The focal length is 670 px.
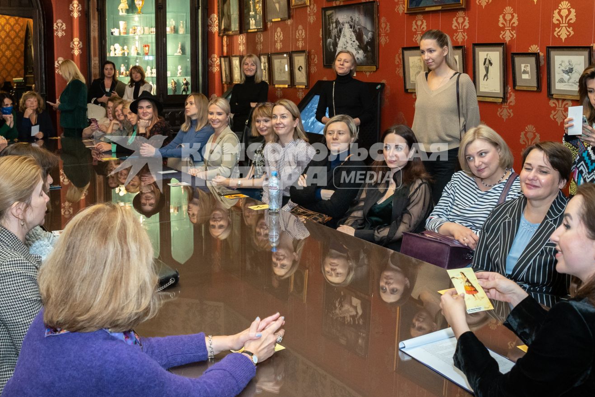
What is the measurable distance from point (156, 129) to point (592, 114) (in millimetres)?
3798

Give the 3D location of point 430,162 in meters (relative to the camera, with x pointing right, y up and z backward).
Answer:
(0.97, 0.27, -4.90)

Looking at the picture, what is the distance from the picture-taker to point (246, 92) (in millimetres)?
7546

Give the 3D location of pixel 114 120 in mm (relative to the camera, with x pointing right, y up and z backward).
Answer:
(-2009, 858, -7230)

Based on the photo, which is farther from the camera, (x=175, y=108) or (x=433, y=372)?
(x=175, y=108)

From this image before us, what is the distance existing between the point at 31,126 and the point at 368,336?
634 centimetres

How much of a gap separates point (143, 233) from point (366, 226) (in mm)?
2449

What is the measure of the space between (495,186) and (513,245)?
721 millimetres

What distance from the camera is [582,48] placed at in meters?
4.58

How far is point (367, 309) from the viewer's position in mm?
2257

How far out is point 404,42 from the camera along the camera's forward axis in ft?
20.6

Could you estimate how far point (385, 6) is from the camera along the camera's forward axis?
645cm

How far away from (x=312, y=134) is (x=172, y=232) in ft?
11.7

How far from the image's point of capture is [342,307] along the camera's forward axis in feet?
7.45

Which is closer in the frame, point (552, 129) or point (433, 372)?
point (433, 372)

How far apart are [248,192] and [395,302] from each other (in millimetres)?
2584

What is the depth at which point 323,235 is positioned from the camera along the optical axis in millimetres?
3244

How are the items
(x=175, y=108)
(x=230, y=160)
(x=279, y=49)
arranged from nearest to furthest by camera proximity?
(x=230, y=160) → (x=279, y=49) → (x=175, y=108)

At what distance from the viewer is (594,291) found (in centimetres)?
160

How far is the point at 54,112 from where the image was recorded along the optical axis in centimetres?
1069

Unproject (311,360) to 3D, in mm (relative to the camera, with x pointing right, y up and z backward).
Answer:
(37, -448, -1882)

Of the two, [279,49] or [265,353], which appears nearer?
[265,353]

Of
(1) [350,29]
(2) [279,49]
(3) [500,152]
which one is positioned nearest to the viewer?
(3) [500,152]
